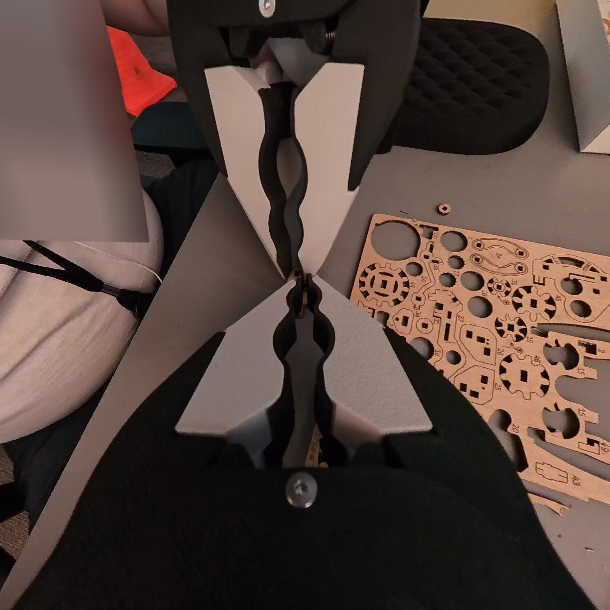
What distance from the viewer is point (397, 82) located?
8.6cm

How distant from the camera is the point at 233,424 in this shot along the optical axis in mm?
66

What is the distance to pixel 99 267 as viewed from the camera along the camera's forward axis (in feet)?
0.786

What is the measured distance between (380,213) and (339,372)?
0.139 meters

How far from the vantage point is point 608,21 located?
223 mm

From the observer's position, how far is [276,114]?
112mm

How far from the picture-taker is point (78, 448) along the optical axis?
148 millimetres

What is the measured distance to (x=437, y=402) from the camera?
0.232ft

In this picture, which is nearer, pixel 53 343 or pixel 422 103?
pixel 422 103

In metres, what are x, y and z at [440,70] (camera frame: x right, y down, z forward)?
(0.101, -0.176, 0.198)

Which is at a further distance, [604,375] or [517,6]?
[517,6]

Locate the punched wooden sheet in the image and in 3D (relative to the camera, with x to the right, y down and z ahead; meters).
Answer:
(496, 331), at (0.106, 0.014, 0.146)

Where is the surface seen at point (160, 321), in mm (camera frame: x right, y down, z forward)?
(-92, 11, 170)

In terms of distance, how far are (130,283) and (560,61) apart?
425 millimetres

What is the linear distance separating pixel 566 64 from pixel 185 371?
355 millimetres

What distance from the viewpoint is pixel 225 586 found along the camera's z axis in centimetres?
3.9

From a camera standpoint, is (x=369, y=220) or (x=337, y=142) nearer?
(x=337, y=142)

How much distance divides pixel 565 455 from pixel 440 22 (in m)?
0.317
